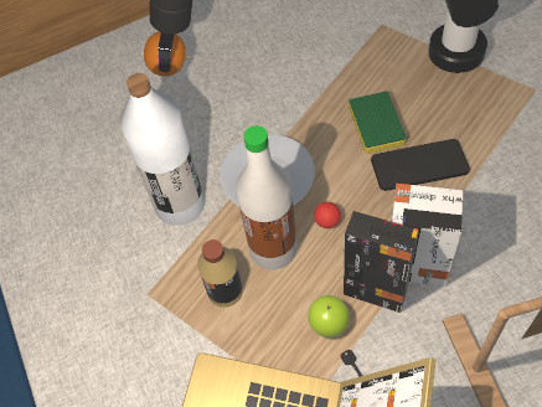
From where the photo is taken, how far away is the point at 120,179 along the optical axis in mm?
1236

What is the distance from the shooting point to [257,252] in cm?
108.8

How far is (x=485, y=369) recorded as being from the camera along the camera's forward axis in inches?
39.81

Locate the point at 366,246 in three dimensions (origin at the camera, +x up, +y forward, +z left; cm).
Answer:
(-5.5, 93.8, -12.3)

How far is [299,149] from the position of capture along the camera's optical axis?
1217 millimetres

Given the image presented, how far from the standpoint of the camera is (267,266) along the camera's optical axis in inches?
43.94

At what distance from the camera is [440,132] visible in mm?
1236

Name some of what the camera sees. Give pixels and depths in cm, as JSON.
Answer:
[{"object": "phone", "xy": [419, 164], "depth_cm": 119.5}, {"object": "ball", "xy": [326, 215], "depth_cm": 112.2}, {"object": "bottle", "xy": [266, 204], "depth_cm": 96.1}, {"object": "box", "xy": [432, 226], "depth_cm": 95.5}]

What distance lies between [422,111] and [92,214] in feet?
1.96

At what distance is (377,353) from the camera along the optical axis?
41.15 inches

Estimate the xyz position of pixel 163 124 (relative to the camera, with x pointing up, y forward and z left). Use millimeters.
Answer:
(108, 975, 148)

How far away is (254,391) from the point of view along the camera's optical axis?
1.01 meters
